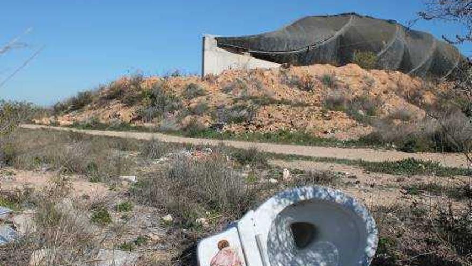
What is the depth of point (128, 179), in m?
8.852
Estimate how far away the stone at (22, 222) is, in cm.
579.3
